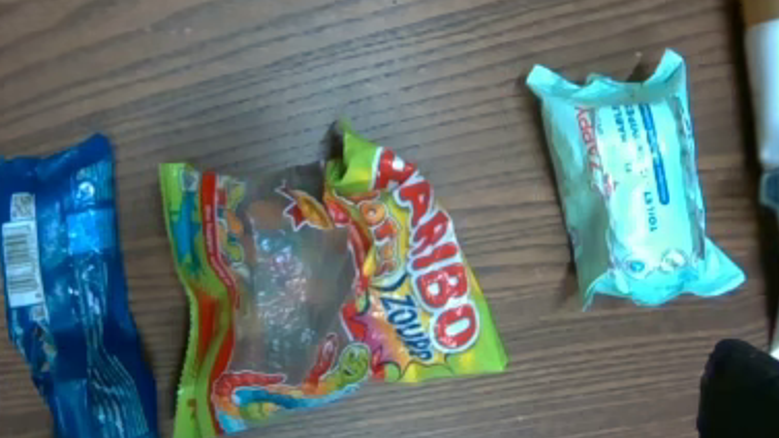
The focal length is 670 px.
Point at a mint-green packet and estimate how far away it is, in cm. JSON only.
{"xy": [649, 259], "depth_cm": 30.7}
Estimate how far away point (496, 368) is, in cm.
31.4
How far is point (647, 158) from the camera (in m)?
0.308
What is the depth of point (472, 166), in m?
0.344
